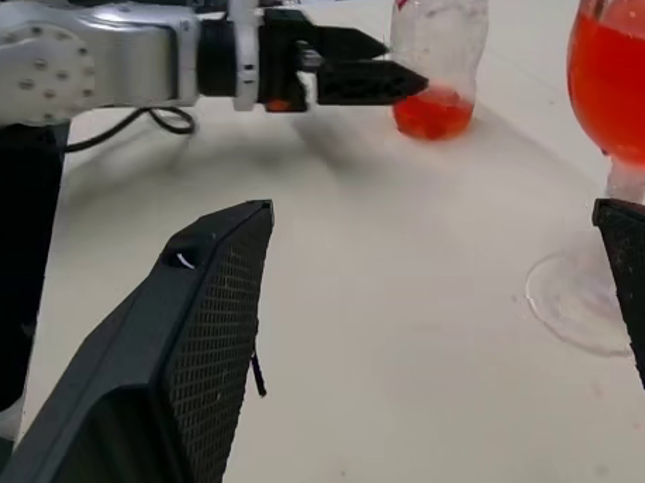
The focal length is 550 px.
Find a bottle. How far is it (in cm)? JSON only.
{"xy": [438, 19], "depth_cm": 35.7}
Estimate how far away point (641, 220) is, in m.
0.089
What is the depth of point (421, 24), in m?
0.361
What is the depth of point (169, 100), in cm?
34.1
